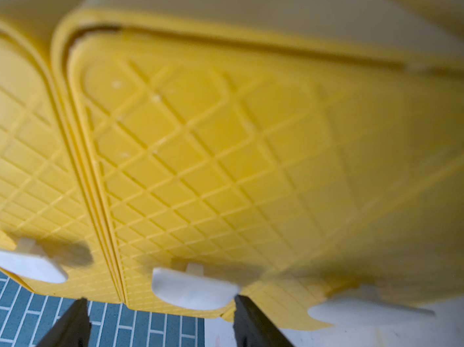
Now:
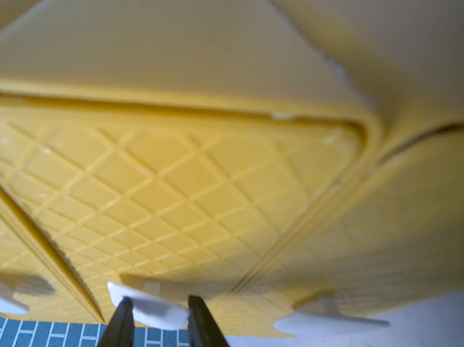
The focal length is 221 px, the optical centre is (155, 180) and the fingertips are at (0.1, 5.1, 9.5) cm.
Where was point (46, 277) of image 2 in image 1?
[91, 246]
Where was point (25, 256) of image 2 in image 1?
[80, 220]
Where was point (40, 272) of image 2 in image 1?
[87, 240]
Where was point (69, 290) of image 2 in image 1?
[108, 263]
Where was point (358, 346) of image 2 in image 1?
[384, 336]
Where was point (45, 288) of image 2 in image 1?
[84, 258]
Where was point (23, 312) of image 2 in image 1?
[59, 282]
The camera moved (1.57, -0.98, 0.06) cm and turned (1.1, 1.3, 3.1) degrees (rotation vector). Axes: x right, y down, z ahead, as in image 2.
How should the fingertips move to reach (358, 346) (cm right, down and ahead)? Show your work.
In image 1: (384, 336)
Lens distortion: small
Corrected for the turn = (384, 336) rotated by (-1.1, -1.3, -3.1) degrees = (385, 326)
Disparity in x = 385 - 358 = 27 px
Pixels from centre = 385 - 155 = 230 px
Depth = (focal length * move right - pixels from centre * move ahead) / disparity = (221 * 1.57 - 230 * 0.06) / 27 = (346.97 - 13.8) / 27 = 333.17 / 27 = 12.3 cm
Right of the camera: about 11.4 cm
Down from the camera: about 8.7 cm
From the fingertips = (right, down, depth) - fingertips = (11.4, 8.7, 12.3) - (0.1, 5.1, 9.5) = (11.3, 3.6, 2.8) cm
Is that point where the fingertips would close? no
